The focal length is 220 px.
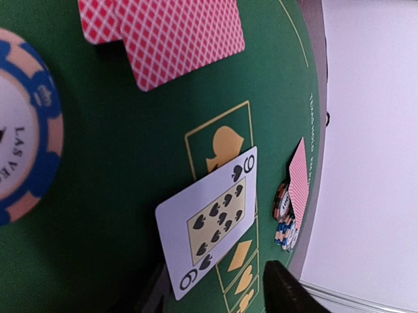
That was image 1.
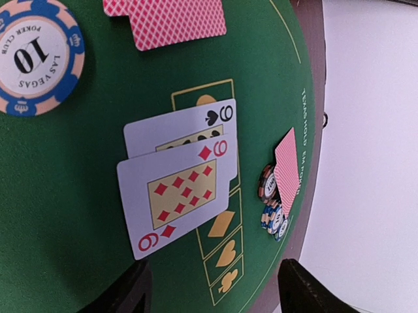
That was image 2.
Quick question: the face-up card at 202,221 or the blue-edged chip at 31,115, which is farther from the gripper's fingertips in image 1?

the blue-edged chip

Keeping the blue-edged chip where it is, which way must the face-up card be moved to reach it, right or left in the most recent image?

left

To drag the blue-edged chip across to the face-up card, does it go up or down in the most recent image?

down

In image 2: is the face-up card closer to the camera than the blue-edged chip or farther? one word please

farther

